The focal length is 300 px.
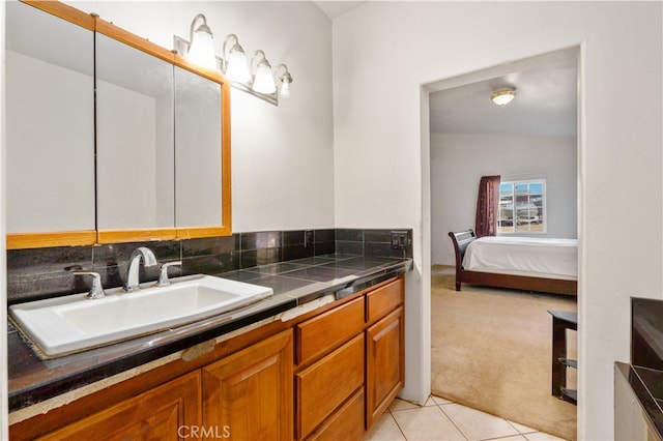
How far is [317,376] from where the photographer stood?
3.71 ft

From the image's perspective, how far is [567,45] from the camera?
4.70 feet

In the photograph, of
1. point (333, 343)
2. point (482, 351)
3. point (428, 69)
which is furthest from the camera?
point (482, 351)

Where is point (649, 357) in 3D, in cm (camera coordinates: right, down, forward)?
(131, 57, 125)

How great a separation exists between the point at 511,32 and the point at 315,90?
1161 millimetres

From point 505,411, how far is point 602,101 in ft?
5.59

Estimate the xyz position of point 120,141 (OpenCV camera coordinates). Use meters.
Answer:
(-0.80, -0.30, 1.15)

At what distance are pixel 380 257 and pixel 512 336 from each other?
1754 mm

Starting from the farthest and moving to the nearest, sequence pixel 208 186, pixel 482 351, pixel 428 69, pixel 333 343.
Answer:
pixel 482 351 > pixel 428 69 > pixel 208 186 > pixel 333 343

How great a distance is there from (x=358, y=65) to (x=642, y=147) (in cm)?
160

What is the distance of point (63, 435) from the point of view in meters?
0.53

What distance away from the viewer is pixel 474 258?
176 inches

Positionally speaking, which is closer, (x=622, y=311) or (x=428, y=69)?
(x=622, y=311)

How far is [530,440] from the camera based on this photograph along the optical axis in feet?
5.09

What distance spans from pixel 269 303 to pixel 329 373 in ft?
1.56

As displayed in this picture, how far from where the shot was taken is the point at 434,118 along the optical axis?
4855mm

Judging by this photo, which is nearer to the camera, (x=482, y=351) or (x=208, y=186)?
(x=208, y=186)

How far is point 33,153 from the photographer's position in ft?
3.11

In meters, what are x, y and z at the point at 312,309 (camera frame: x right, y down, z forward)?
(-0.07, 0.32, 1.09)

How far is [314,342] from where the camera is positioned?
3.66ft

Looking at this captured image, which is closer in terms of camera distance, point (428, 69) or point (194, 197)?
point (194, 197)

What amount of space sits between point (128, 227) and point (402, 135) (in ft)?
5.06

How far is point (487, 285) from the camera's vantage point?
14.3ft
